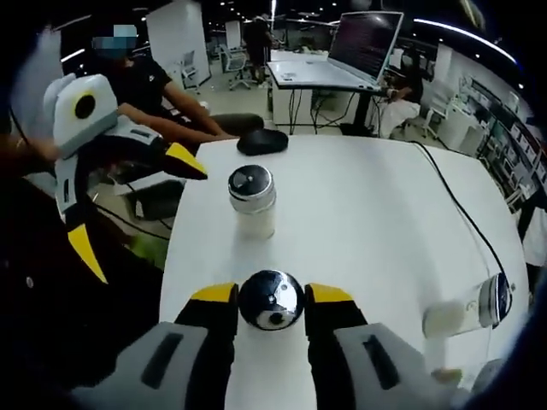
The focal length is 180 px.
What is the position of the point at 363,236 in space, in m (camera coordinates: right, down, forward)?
(0.128, 0.044, 0.223)

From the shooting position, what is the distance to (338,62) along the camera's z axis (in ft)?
1.461

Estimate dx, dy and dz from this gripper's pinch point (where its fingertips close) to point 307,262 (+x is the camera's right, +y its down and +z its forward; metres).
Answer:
(0.032, 0.015, 0.079)

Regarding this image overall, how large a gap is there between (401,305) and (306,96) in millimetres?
1884

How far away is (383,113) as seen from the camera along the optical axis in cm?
136.4

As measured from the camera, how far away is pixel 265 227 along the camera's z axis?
0.204 metres

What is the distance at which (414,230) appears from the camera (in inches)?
8.70

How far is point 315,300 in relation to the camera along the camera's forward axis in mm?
93

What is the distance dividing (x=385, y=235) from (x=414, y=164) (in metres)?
0.249

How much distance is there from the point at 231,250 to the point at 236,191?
9.3 centimetres

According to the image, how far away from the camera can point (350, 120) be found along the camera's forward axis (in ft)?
5.248

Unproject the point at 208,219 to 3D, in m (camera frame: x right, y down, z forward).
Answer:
(-0.090, 0.021, 0.250)

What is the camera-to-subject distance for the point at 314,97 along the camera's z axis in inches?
67.16

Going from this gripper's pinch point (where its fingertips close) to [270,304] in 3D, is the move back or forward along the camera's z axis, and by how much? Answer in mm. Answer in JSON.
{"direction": "back", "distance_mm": 27}

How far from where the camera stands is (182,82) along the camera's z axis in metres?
2.491

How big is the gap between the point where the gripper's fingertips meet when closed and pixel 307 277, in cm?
8.0

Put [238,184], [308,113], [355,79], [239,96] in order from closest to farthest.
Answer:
[238,184] < [355,79] < [308,113] < [239,96]

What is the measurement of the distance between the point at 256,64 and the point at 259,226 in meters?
3.530

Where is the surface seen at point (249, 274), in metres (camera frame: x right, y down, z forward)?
(-0.026, 0.083, 0.199)

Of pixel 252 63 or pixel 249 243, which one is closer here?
pixel 249 243

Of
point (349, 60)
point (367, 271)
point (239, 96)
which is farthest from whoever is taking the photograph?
point (239, 96)

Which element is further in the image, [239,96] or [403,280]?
[239,96]

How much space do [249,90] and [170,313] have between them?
3.414 meters

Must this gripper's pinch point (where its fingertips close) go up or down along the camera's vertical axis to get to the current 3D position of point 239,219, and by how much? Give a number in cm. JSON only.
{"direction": "up", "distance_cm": 3.9}

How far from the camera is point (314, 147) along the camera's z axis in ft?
1.142

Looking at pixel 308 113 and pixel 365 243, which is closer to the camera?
pixel 365 243

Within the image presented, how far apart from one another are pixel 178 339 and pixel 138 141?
0.174 metres
